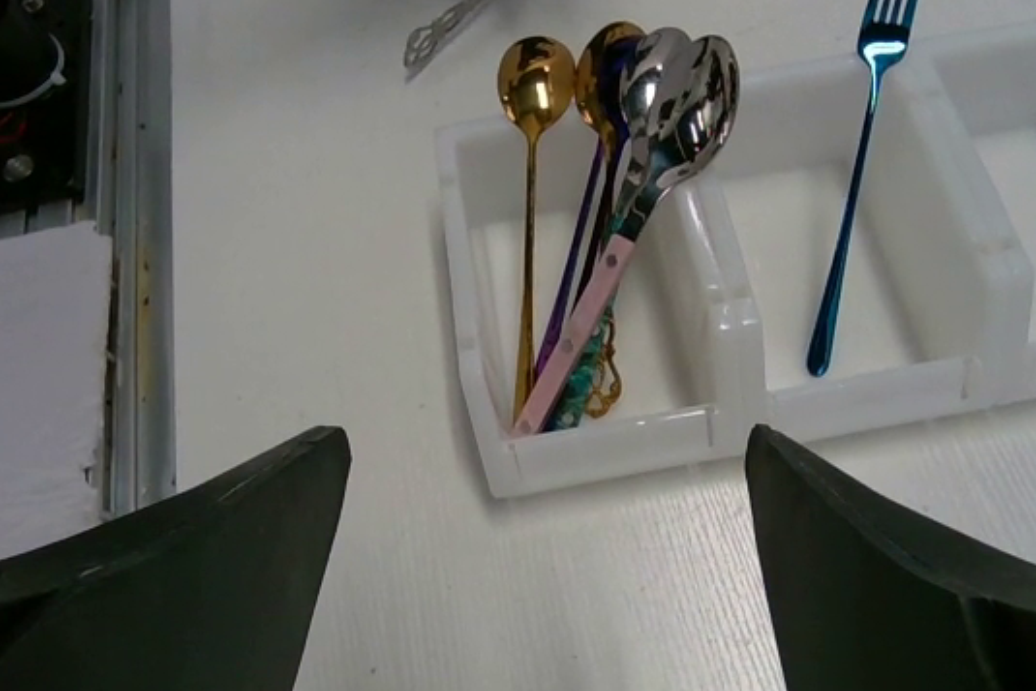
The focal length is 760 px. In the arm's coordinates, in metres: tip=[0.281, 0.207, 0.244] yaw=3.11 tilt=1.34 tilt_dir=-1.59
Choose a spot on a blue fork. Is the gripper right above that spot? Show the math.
Blue fork: at (889, 12)
Spot straight below the gripper: (586, 612)
Offset right in the picture ~ 0.157 m
Offset up in the picture ~ 0.277 m
Picture right, in the arm's axes = (cos(yaw), sin(yaw)) = (cos(3.11), sin(3.11)) = (-1.000, 0.032)
Picture up, in the arm's axes = (-sin(yaw), cos(yaw)) = (-0.032, -1.000)
Move = offset right * picture right + offset up * picture up = 0.157 * (-1.000, 0.032) + 0.277 * (-0.032, -1.000) = (-0.166, -0.272) m
Goal = tip + move = (0.281, 0.207) + (-0.166, -0.272) = (0.115, -0.065) m
Length of the move = sqrt((-0.166)**2 + (-0.272)**2) = 0.319 m
Lined up (within 0.02 m)? 0.319 >= 0.02, so no
